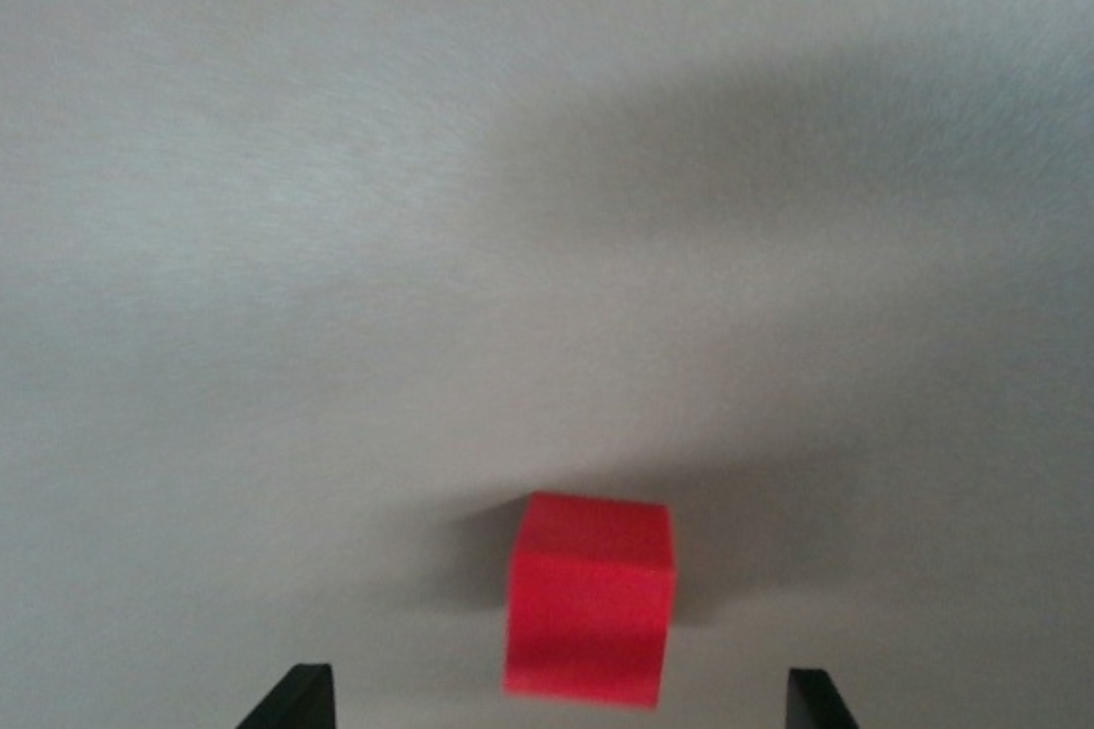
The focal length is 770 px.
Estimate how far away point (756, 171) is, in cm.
16.9
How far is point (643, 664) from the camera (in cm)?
16.3
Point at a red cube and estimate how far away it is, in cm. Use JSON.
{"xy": [593, 561], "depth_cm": 15.9}
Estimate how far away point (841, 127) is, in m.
0.166
